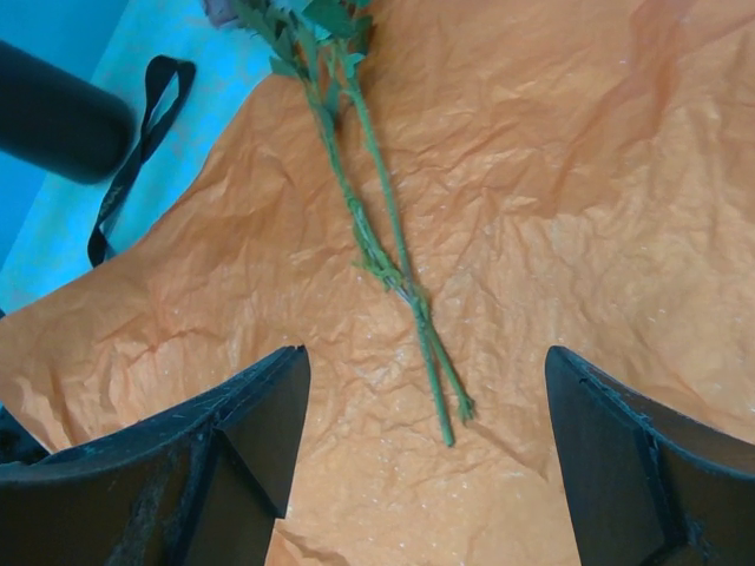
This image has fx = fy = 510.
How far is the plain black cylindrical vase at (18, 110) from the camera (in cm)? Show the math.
Real span: about 8.9 cm
Edges: (1, 149), (42, 60)
Span in pixels = sqrt((42 - 1)^2 + (149 - 60)^2) = 98 px
Distance from the camera = focal length * real span / span in pixels = 510 * 8.9 / 98 = 46.3 cm
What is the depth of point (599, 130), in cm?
29.6
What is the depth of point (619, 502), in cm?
9.0
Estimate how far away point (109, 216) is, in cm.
50.9
